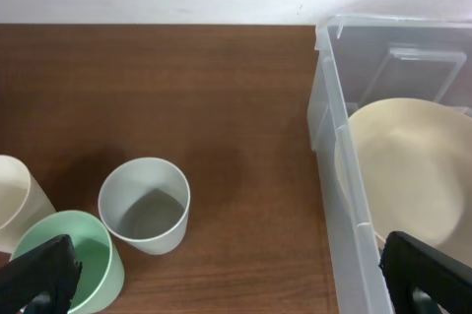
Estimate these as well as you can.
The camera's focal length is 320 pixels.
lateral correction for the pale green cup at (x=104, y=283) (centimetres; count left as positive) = 9.7
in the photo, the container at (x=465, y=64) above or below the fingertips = above
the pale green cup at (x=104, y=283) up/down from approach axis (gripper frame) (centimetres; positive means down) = 13.3
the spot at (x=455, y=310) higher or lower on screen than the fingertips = lower
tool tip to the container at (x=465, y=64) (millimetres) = 417
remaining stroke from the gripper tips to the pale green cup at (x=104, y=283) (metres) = 0.096
